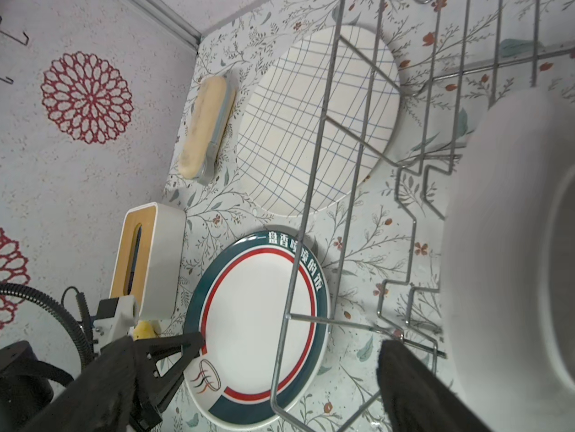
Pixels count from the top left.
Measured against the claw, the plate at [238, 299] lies left.
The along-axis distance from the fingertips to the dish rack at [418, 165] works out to two hundred nineteen millimetres.
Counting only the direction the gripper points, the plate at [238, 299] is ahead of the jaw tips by two hundred thirty-four millimetres.
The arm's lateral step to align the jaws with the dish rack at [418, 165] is one hundred sixty-four millimetres to the right.
